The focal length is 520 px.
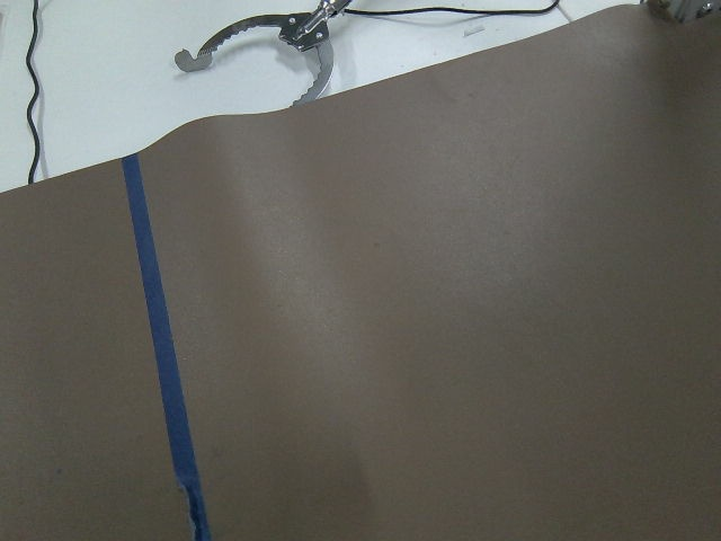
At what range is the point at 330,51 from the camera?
0.495 meters

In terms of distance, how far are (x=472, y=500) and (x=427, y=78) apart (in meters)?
0.256

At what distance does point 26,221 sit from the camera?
1.007 ft

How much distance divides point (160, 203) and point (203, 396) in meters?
0.122

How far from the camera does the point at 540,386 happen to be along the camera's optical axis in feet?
0.811

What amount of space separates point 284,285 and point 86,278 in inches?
4.33

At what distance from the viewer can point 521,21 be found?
0.522 metres

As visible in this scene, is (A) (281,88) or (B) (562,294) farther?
(A) (281,88)

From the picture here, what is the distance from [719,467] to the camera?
22.7cm

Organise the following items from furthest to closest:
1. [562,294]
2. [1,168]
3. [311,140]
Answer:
[1,168] > [311,140] > [562,294]

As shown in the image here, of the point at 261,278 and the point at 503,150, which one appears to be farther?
the point at 503,150

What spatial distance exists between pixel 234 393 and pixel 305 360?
37 mm

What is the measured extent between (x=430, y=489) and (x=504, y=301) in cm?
9.9

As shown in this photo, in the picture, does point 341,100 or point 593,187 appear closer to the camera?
point 593,187

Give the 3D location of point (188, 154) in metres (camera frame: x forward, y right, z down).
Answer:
(0.323, -0.106, -0.073)

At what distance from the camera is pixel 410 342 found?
261mm

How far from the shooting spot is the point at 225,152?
323 millimetres

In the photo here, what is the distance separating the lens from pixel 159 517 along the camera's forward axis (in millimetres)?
229

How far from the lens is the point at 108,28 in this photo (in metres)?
0.549

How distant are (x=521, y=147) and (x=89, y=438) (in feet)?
0.918

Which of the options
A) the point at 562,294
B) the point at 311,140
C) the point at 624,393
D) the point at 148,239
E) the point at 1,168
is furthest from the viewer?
the point at 1,168

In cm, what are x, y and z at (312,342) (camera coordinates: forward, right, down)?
(26.3, -2.4, 3.4)

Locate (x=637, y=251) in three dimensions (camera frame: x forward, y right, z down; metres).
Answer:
(0.278, 0.146, -0.011)
